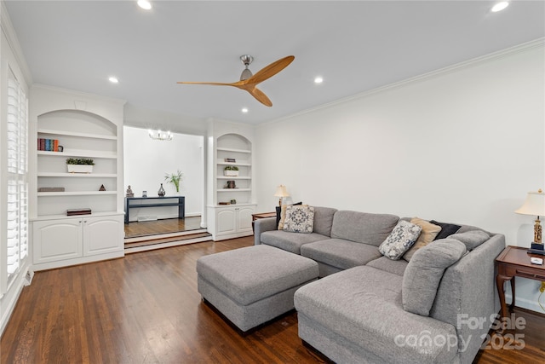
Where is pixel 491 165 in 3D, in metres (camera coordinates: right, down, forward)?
(2.44, -0.18, 2.77)

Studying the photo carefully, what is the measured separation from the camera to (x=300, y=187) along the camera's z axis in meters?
5.10

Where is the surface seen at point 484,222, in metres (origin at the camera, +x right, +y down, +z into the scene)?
(2.39, 0.45, 2.81)

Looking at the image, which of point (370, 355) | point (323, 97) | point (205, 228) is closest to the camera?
point (370, 355)

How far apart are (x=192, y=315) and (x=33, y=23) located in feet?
10.0

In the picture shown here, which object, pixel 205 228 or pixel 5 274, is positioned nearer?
pixel 5 274

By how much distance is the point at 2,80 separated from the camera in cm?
223

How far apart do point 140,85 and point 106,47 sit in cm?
106

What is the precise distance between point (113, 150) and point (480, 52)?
5437 millimetres

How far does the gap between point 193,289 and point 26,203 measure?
95.6 inches

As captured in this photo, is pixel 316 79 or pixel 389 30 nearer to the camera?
pixel 389 30

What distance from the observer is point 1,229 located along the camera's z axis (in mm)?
2170

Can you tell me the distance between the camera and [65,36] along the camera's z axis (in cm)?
239

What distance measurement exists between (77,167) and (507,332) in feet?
19.0

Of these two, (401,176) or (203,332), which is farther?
(401,176)

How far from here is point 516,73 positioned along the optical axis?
8.65 ft

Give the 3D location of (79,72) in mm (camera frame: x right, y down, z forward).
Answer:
(-2483, -1403, 3211)

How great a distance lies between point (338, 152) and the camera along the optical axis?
172 inches

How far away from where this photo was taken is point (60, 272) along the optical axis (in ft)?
11.9

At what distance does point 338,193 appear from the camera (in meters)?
4.36

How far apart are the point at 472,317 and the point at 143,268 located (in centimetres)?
394

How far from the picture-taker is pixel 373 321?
5.02ft

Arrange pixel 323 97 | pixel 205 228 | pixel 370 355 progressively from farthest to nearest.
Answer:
pixel 205 228 > pixel 323 97 > pixel 370 355
